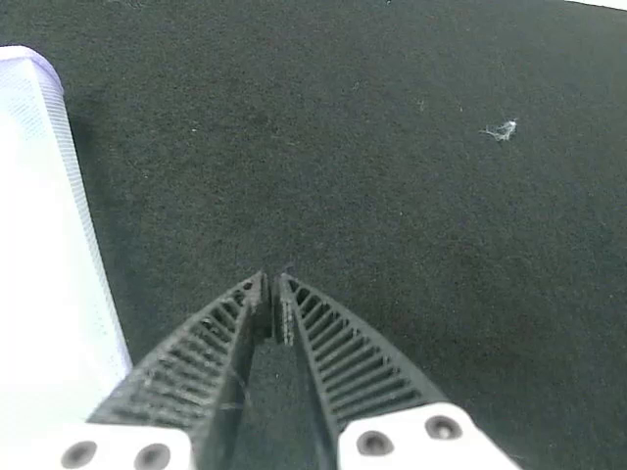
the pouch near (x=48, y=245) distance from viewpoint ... 190 mm.
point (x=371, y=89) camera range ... 283 mm.
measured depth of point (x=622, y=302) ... 230 mm.
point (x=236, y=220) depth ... 222 mm.
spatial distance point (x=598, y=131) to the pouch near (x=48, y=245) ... 326 mm.
